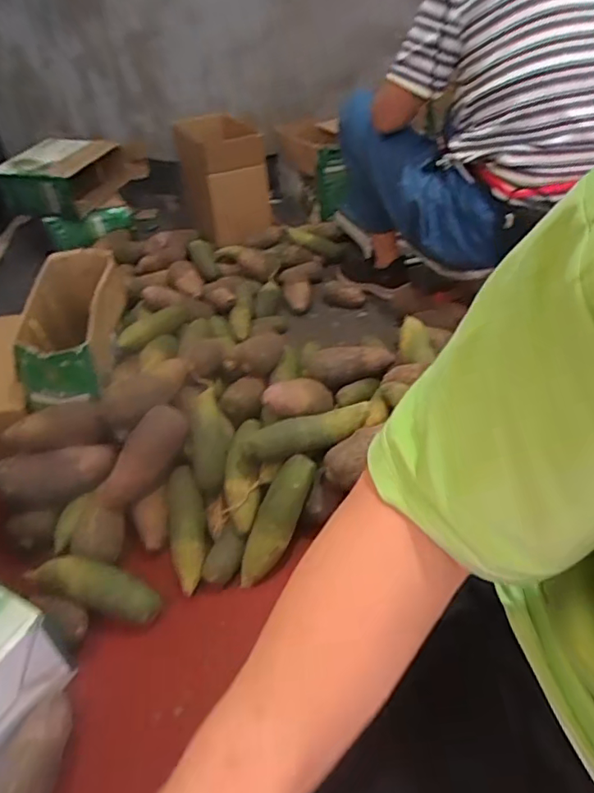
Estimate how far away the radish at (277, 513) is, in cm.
77.1
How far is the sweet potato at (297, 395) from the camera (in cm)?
85.9
